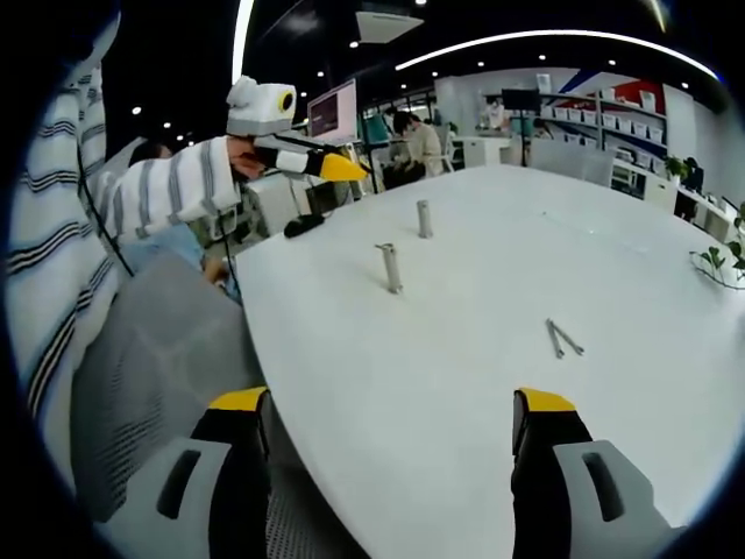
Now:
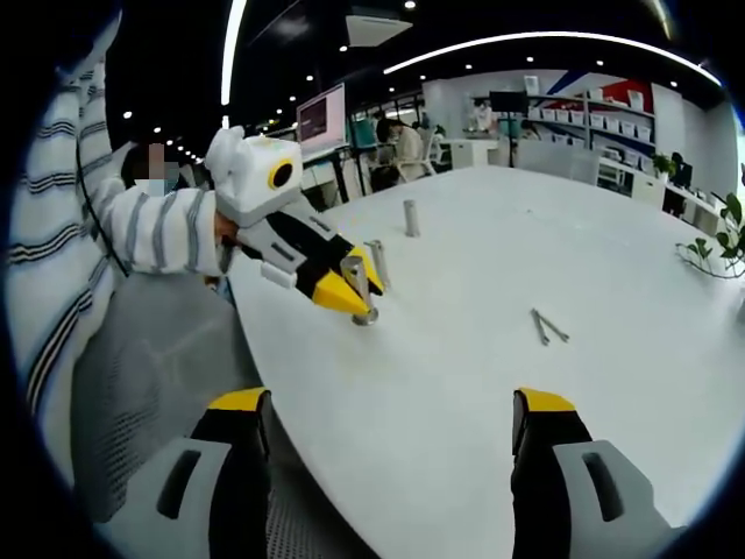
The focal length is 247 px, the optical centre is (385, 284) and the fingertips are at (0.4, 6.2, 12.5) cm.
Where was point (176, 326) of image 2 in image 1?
[181, 327]
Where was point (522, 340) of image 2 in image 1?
[536, 352]
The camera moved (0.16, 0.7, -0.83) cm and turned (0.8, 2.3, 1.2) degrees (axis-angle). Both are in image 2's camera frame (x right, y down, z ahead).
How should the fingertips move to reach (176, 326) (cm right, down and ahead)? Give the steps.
Same point in image 1: (181, 327)
Lens distortion: too large to triangulate
Estimated depth ~ 20.2 cm
Right of the camera ~ -23.7 cm
Down from the camera ~ 4.8 cm
From the fingertips = (right, down, depth) - fingertips = (-23.7, 4.8, 20.2) - (0.4, 6.2, 12.5) = (-24.1, -1.4, 7.7) cm
Between the fingers? no
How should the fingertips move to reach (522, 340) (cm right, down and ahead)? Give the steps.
Same point in image 1: (536, 352)
Lens distortion: large, but it has little effect on this depth
Corrected for the turn = (536, 352) rotated by (-0.8, -2.3, -1.2) degrees = (525, 351)
Disparity in y = 351 - 340 = 11 px
Pixels from centre = 351 - 284 = 67 px
Depth = (focal length * move down - pixels from centre * move ahead) / disparity = (247 * 0.7 - 67 * (-0.83)) / 11 = (172.9 - (-55.61)) / 11 = 228.51 / 11 = 20.8 cm
Right of the camera ~ 13.3 cm
Down from the camera ~ 5.5 cm
From the fingertips = (right, down, depth) - fingertips = (13.3, 5.5, 20.8) - (0.4, 6.2, 12.5) = (12.9, -0.7, 8.3) cm
Between the fingers? no
